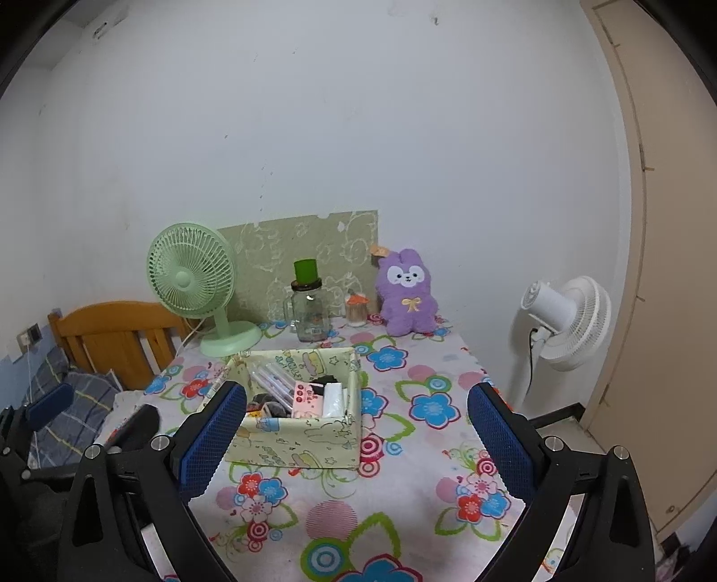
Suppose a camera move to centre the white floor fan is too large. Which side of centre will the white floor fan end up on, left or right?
left
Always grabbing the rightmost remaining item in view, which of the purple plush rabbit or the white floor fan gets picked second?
the purple plush rabbit
